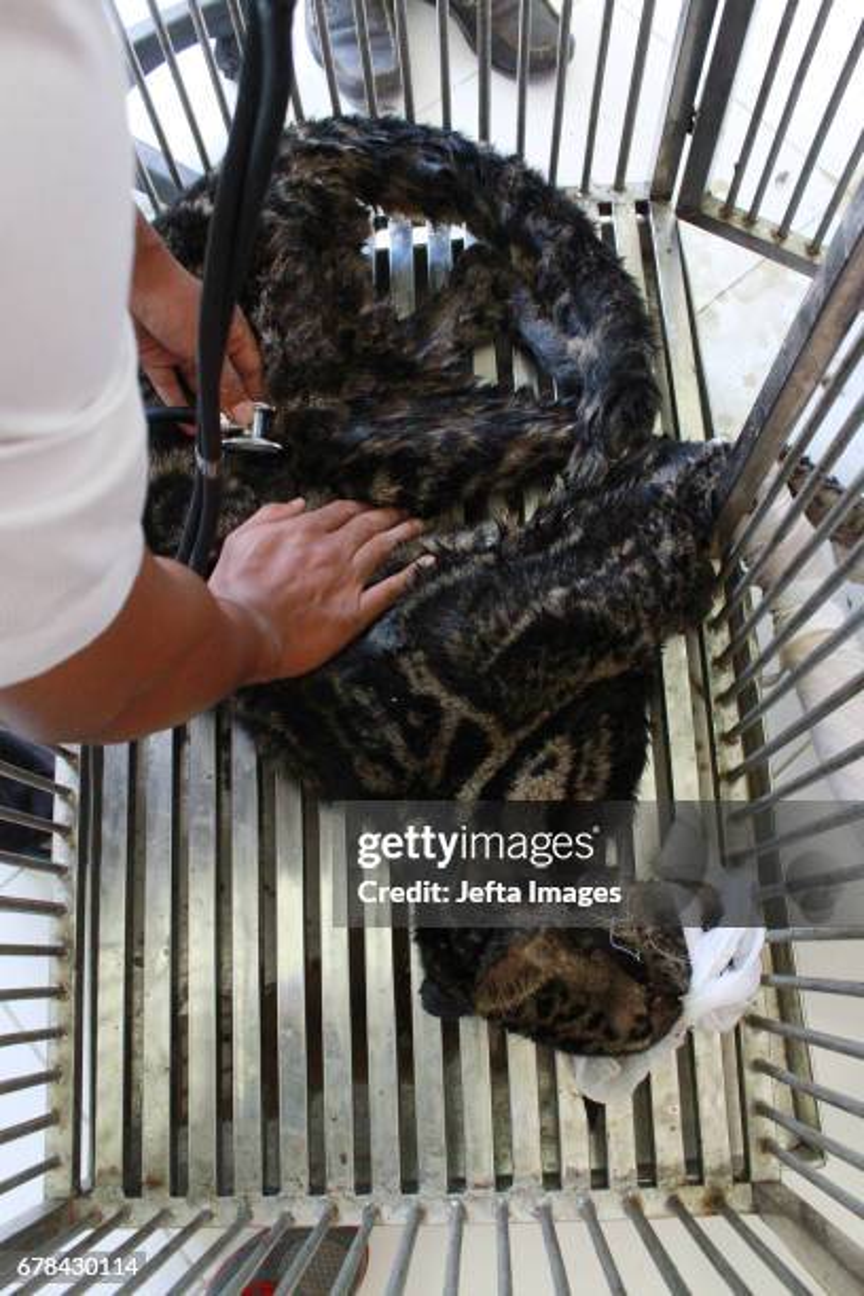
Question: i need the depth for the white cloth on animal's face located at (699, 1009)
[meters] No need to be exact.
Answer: Estimated at 1.5 m.

